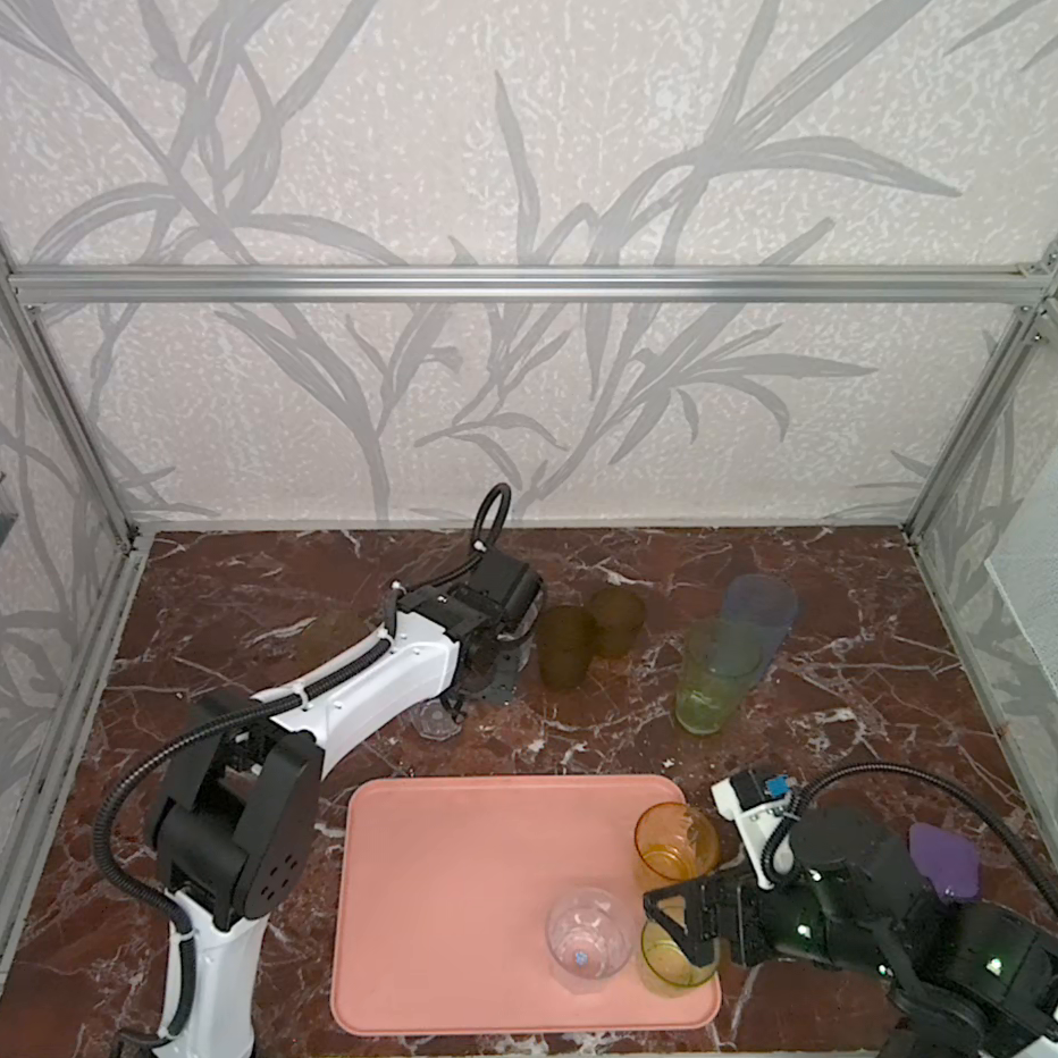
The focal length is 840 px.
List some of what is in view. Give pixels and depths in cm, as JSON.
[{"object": "tall green glass", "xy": [716, 665], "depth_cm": 94.0}, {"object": "pink plastic tray", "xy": [439, 928], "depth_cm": 85.6}, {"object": "blue frosted plastic cup", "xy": [758, 613], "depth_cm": 100.7}]
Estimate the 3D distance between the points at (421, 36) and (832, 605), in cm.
84.8
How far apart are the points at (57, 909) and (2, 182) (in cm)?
77.4
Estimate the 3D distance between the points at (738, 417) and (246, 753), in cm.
85.1
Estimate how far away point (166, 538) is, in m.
1.236
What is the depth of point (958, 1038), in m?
0.524
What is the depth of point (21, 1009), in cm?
82.3
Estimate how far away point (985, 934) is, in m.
0.536
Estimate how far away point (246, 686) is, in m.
1.063
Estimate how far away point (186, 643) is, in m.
1.113
